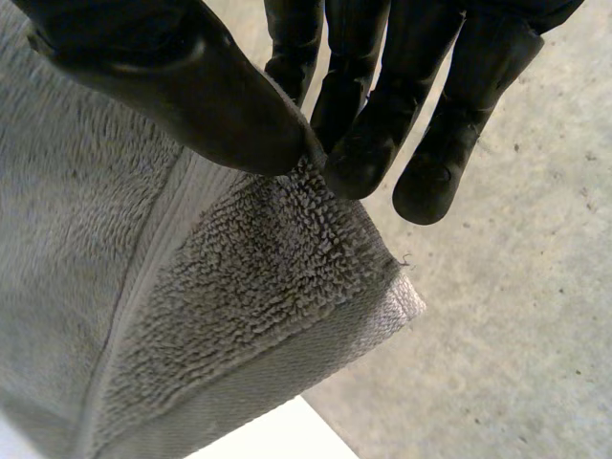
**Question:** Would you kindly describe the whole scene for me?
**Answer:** A black robotic hand reaches in from the top of the view, with its thumb and a finger at the edge of a grey terry towel. The towel fills much of the left side, and a pale, speckled floor is visible behind it. A bright white surface shows along the bottom.

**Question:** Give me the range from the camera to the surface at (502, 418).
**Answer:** 24.7 inches.

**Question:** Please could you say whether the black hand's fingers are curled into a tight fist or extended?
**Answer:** The fingers are extended rather than curled into a tight fist.

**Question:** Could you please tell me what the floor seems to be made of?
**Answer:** Speckled concrete, it seems.

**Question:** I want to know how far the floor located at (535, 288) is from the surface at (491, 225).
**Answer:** 4.8 inches.

